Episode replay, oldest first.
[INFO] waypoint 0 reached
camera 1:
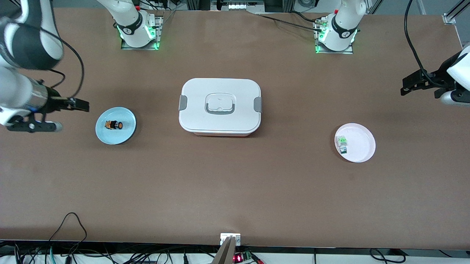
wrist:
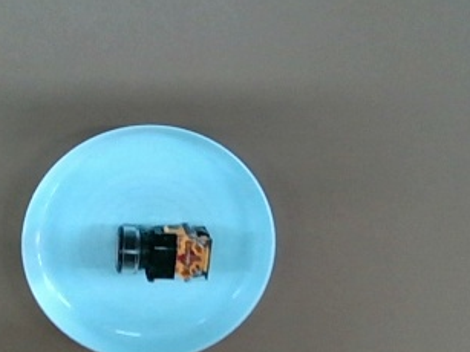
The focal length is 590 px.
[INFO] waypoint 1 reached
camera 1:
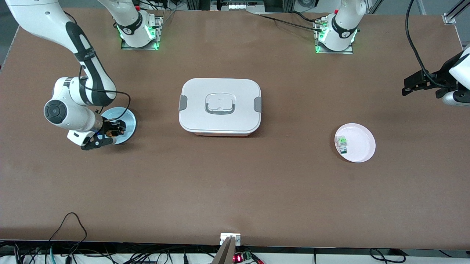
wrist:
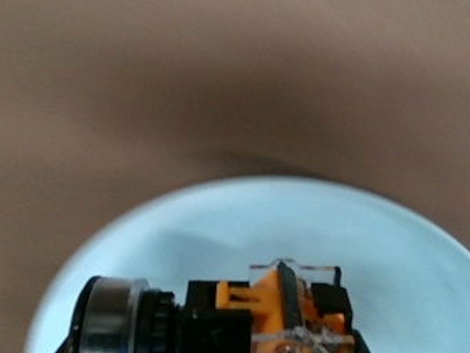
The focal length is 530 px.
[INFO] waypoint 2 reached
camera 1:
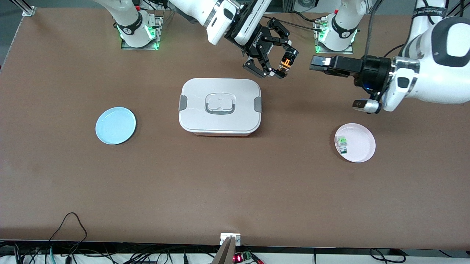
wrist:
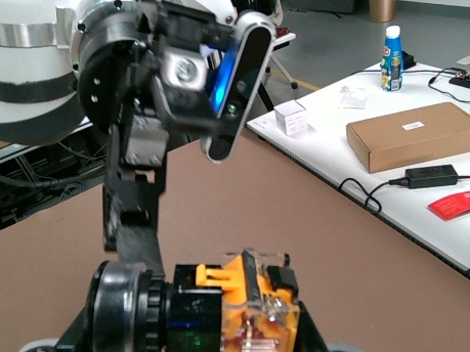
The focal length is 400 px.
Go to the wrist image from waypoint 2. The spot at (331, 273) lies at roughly 80 centimetres from the camera.
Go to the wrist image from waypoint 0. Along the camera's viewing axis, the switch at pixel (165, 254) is 42 centimetres out.
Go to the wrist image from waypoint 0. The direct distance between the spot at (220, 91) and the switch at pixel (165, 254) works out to 12 centimetres.
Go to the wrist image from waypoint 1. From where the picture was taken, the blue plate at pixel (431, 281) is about 19 centimetres away.
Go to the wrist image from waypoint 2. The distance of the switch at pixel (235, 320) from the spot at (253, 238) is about 81 centimetres.
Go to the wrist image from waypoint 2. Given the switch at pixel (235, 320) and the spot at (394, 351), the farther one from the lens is the spot at (394, 351).
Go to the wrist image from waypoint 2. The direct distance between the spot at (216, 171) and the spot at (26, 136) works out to 87 centimetres.
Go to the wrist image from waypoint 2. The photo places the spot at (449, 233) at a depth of 83 centimetres.
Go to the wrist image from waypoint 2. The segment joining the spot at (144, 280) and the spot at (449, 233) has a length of 84 centimetres.
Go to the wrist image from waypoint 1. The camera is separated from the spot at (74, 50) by 18 centimetres.
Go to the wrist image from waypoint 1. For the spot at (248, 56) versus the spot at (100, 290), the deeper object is the spot at (248, 56).
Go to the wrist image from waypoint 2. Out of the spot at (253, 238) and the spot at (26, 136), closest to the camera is the spot at (26, 136).
